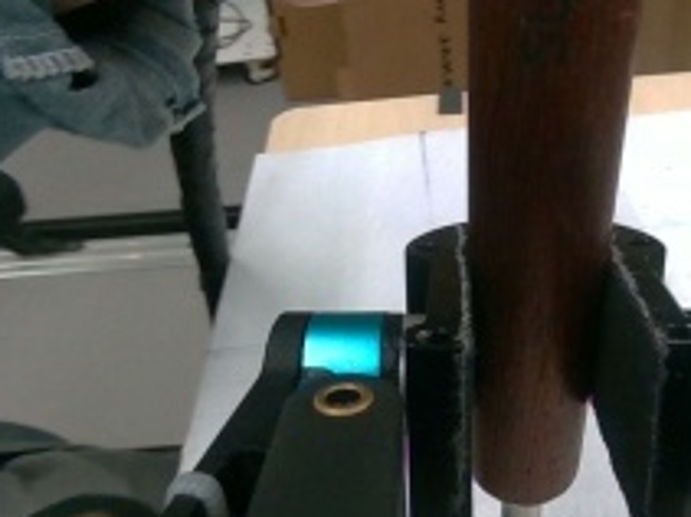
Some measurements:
Which is closer to where the photo was taken from, the spot at (627, 381) or the spot at (224, 158)? Tell me briefly.
=> The spot at (627, 381), I think.
Tell me how far into the scene the spot at (247, 368) sits, measured from the camera. Tell me briefly.
=> About 37.1 cm.
Out of the spot at (417, 508) and the spot at (319, 80), which is closer in? Tell me briefly.
=> Looks like the spot at (417, 508).
Say the depth of the spot at (499, 319). Tell me briefly.
=> It's about 8.7 cm away.
How distant is the spot at (417, 508) from the spot at (627, 381)? Tell me briefly.
=> Best guess: 2.8 cm.
distance camera the spot at (535, 250)
Tell me briefly.
=> It's 8.0 cm away.
how far apart the spot at (499, 319) and the spot at (319, 80)
Tell me briefly.
=> roughly 183.7 cm
